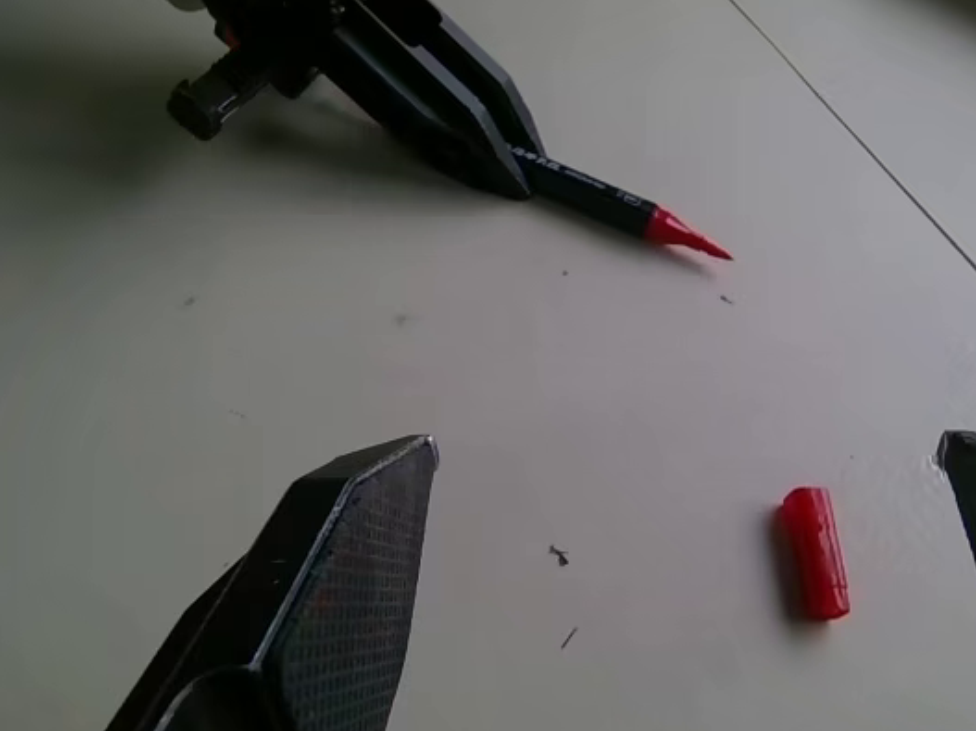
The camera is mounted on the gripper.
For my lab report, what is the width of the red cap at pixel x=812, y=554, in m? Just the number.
0.012
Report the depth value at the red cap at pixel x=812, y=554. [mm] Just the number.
176
